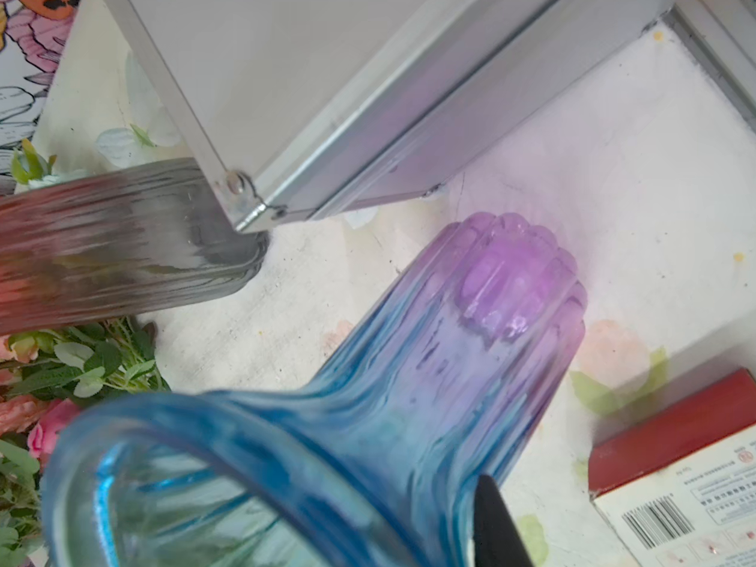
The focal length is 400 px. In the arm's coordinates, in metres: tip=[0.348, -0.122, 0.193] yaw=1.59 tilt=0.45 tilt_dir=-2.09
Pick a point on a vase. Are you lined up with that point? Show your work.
Vase: pixel (122, 242)
Spot straight below the gripper: (546, 278)
Offset right in the picture: about -0.232 m
Offset up in the picture: about 0.025 m
Picture right, in the arm's axes = (cos(yaw), sin(yaw)) = (cos(1.59), sin(1.59)) = (-0.019, 1.000)
Picture up, in the arm's axes = (-sin(yaw), cos(yaw)) = (-1.000, -0.019)
Move = offset right * picture right + offset up * picture up = -0.232 * (-0.019, 1.000) + 0.025 * (-1.000, -0.019) = (-0.021, -0.232) m
Goal = tip + move = (0.348, -0.122) + (-0.021, -0.232) = (0.327, -0.354) m
Distance to move = sqrt((-0.021)^2 + (-0.232)^2) = 0.233 m
Lined up (within 0.02 m)? 0.233 >= 0.02, so no
